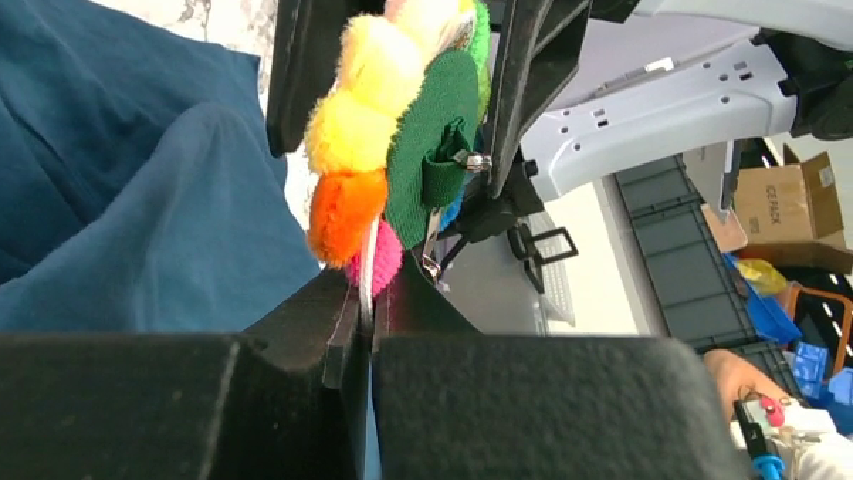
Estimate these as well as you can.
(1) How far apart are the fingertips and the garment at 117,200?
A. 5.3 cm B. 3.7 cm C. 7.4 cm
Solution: C. 7.4 cm
